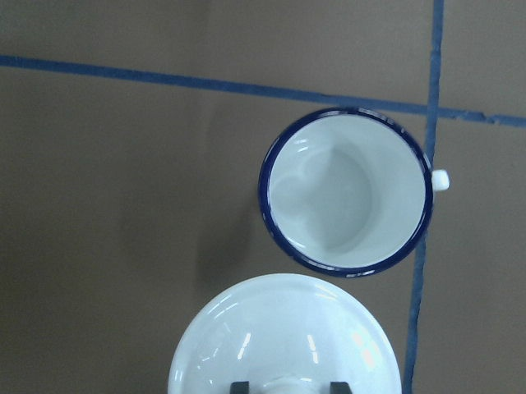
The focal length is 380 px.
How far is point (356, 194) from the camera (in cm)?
29.5
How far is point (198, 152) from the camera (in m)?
0.321
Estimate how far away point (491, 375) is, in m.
0.322
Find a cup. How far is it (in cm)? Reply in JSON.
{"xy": [349, 184], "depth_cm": 29.5}
